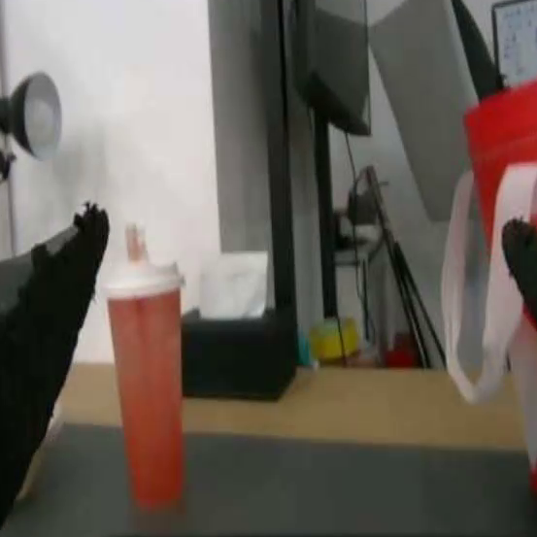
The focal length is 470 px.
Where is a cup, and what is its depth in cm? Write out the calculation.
Location: (143, 291)
Edge pixels: (116, 368), (181, 368)
Apparent span = 181 − 116 = 65 px
Physical span ≈ 6.6 cm
Distance = focal length × physical span ÷ apparent span = 470 × 6.6 ÷ 65 = 47.7 cm
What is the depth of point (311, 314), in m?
1.444
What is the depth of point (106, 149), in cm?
101.8
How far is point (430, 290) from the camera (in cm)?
282.5
